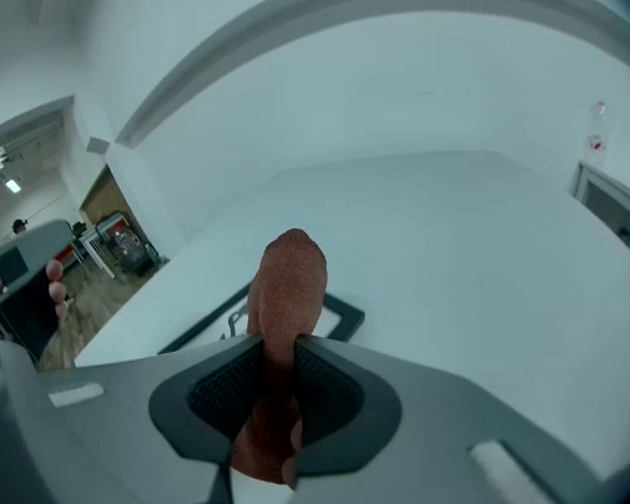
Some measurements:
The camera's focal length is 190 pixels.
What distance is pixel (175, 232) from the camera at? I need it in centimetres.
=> 158.7 cm
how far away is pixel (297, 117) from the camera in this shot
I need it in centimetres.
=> 74.1 cm
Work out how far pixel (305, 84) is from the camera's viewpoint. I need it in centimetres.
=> 63.7 cm
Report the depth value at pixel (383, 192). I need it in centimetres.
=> 43.6 cm
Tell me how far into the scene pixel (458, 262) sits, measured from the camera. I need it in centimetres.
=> 22.9 cm
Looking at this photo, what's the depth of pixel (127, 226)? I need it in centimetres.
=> 169.8 cm
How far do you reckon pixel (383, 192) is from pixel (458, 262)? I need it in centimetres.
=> 26.0 cm
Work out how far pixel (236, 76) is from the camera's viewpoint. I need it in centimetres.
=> 65.0 cm
